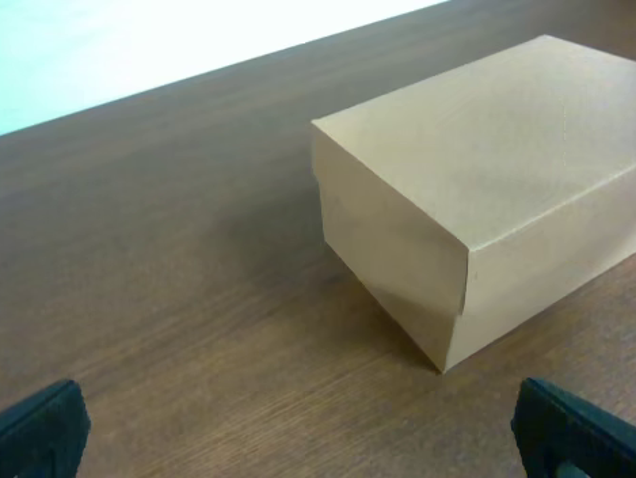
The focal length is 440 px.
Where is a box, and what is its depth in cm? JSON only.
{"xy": [514, 170], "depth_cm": 21.1}
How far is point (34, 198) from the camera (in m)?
0.423
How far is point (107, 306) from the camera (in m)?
0.315
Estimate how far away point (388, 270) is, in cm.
25.7
